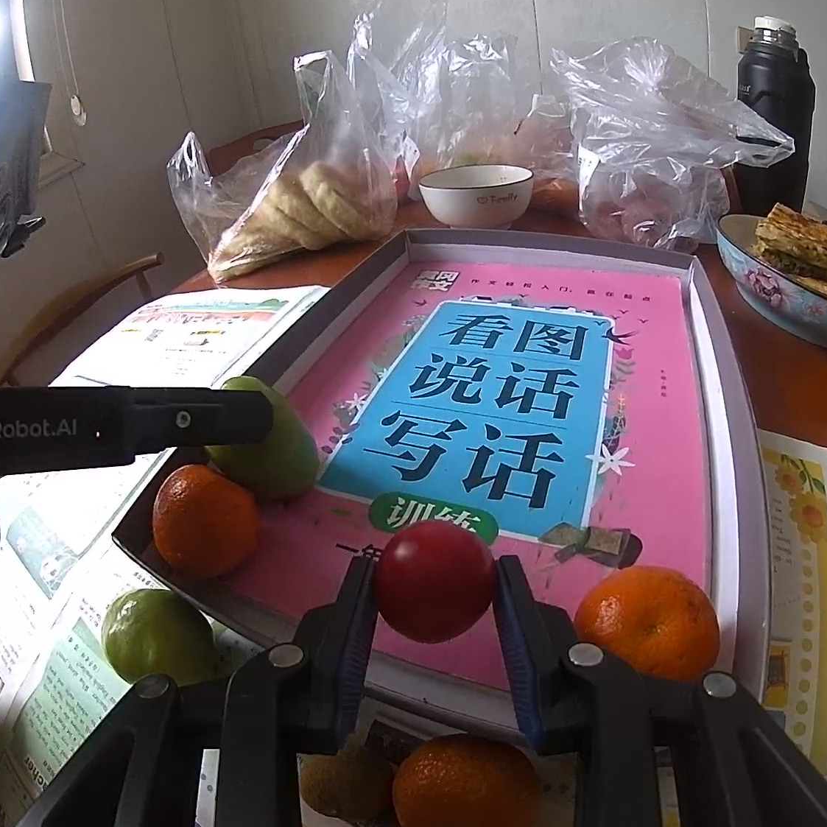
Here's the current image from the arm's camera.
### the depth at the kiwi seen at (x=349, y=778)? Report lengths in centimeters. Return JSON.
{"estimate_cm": 9.8}

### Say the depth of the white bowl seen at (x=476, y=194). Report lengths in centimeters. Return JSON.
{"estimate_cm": 35.4}

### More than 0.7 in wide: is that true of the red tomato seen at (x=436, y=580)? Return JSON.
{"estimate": true}

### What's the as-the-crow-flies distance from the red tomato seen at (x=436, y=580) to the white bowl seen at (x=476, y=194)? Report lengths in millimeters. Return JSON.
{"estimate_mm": 363}

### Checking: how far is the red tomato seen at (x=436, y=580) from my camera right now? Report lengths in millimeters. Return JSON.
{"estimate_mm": 104}

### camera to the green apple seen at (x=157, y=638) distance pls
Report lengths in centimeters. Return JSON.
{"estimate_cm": 11.7}

